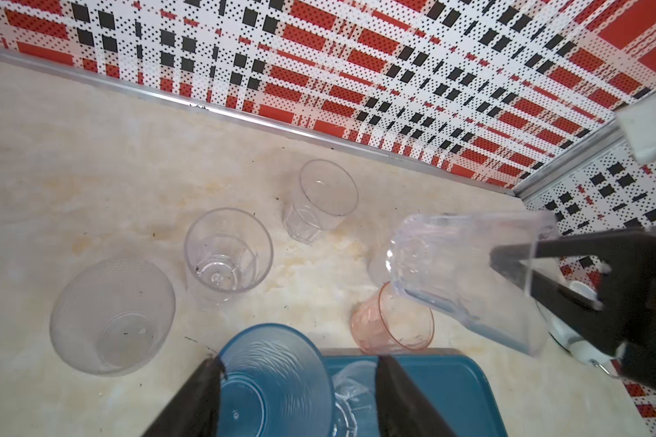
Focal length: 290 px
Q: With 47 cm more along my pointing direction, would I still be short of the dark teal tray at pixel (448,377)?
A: no
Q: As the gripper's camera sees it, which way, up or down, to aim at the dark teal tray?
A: down
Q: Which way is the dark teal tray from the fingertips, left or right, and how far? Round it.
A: 20 cm right
